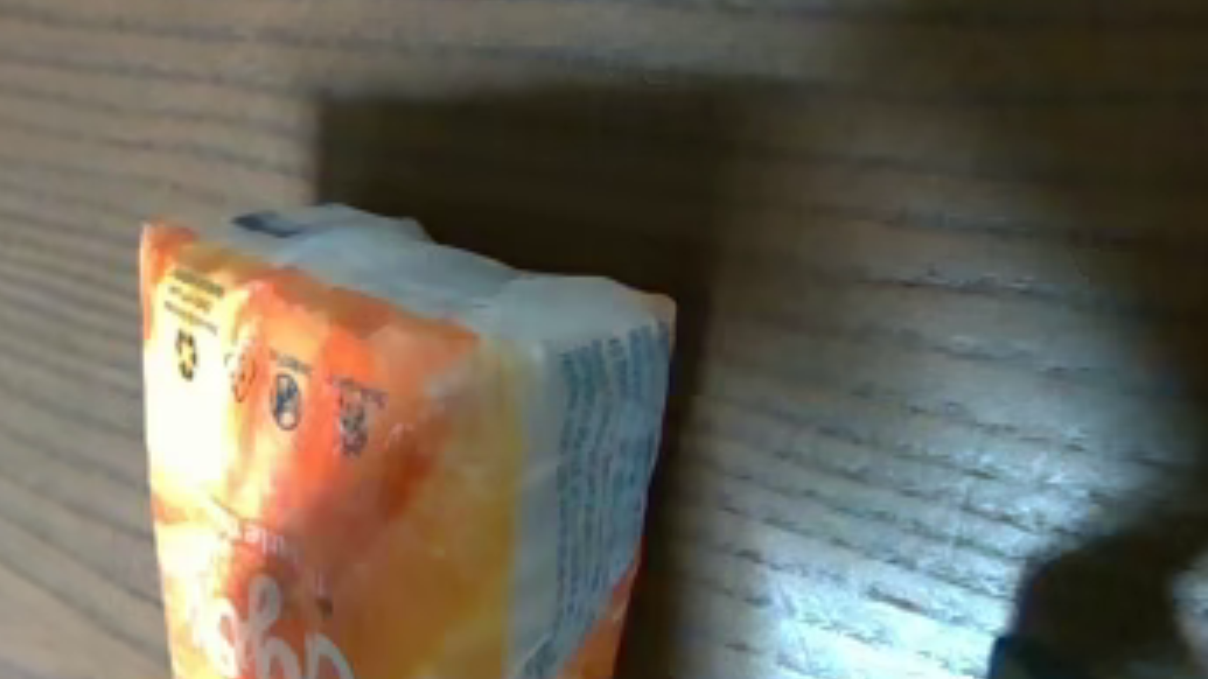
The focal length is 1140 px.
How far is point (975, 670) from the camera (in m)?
0.100
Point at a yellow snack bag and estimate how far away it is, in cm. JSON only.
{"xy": [404, 393], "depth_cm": 8.1}
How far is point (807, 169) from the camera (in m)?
0.095
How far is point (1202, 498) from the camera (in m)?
0.086
